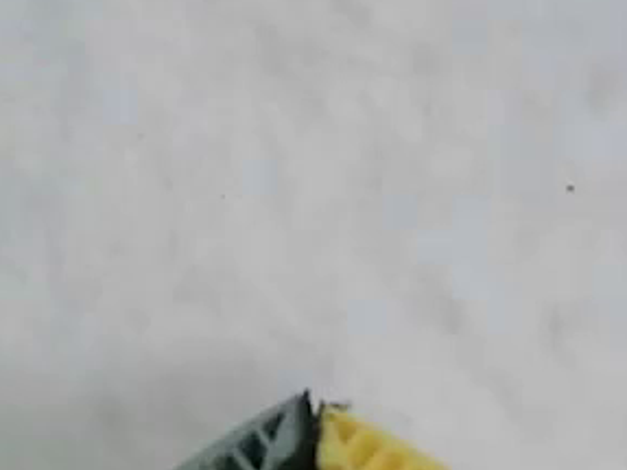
How far from the camera would you say the spot at pixel (531, 243) is (centimeters)?
14.2 centimeters
Report the depth value at the spot at pixel (55, 71). (Unit: centimeters)
15.7 centimeters
Tell me the distance between the camera and the spot at pixel (379, 315). (Unit: centimeters)
14.3 centimeters
depth of the spot at pixel (243, 221)
(Unit: centimeters)
14.9 centimeters
How far away does the spot at pixel (357, 438) sit from the point where this was shot (centimeters)?
11.9 centimeters
Where along the depth axis is the spot at pixel (540, 77), counting from the camera (centimeters)?
14.7 centimeters
So how far is the spot at pixel (357, 438) from the spot at pixel (55, 71) (centimeters)?
7.7 centimeters
Depth reading at the spot at pixel (147, 154) (centimeters)?
15.2 centimeters
